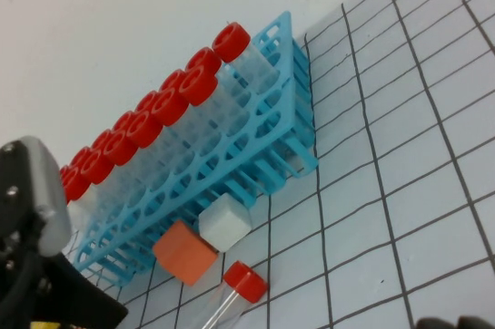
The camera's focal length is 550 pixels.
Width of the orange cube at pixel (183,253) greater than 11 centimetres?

no

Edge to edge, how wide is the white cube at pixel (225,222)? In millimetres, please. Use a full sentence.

For the white cube at pixel (225,222), the width is 42 millimetres.

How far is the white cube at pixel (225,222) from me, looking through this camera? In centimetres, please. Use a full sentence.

The white cube at pixel (225,222) lies at roughly 43.9 centimetres from the camera.

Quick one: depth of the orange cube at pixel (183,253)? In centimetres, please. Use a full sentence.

The distance between the lens and the orange cube at pixel (183,253) is 44.8 centimetres.

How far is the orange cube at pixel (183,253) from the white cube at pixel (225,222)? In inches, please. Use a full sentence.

The real-world distance between the orange cube at pixel (183,253) and the white cube at pixel (225,222) is approximately 1.7 inches.

